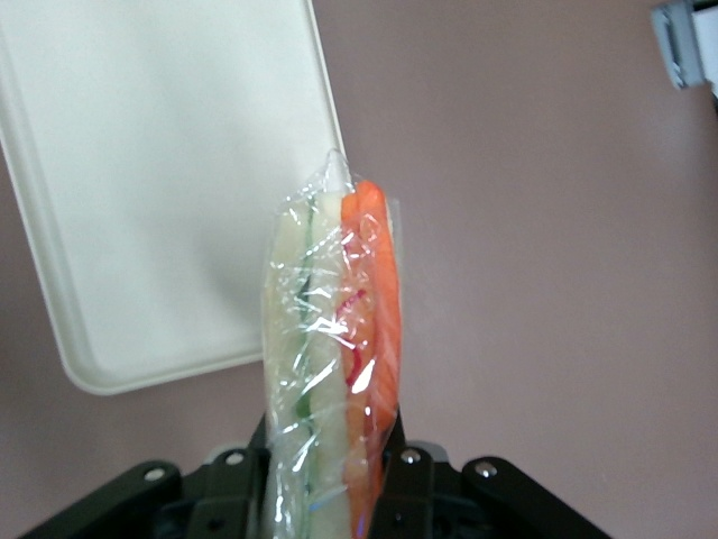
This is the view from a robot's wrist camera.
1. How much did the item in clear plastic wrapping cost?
I can't tell its price from the photo.
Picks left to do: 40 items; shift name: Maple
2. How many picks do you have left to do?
I have 40 items left to pick.
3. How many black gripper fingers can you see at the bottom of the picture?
I can see two black gripper fingers.
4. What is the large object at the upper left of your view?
A white tray
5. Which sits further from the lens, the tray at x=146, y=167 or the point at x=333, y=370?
the tray
